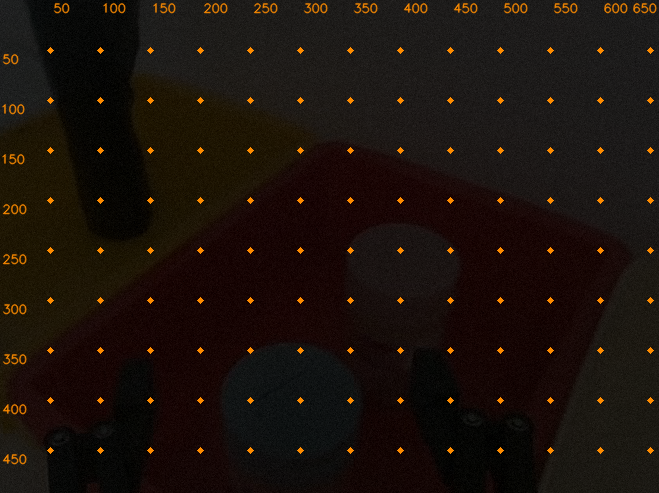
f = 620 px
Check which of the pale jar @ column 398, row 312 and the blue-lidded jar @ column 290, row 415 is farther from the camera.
My answer is the pale jar.
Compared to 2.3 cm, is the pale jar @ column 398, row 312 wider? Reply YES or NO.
YES
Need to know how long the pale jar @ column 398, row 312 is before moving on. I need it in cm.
9.1 cm end to end.
